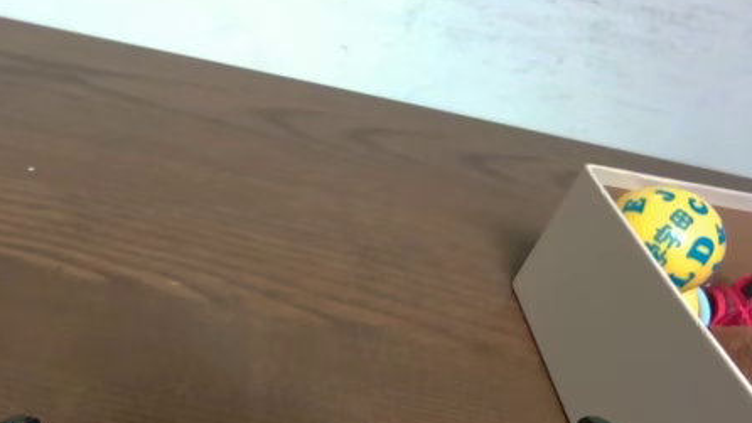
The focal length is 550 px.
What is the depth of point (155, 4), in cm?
55.5
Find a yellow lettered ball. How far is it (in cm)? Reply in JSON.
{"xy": [673, 218], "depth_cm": 28.7}
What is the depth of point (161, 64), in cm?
55.6
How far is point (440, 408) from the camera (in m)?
0.296
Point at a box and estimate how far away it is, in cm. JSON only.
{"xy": [643, 371], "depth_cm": 25.1}
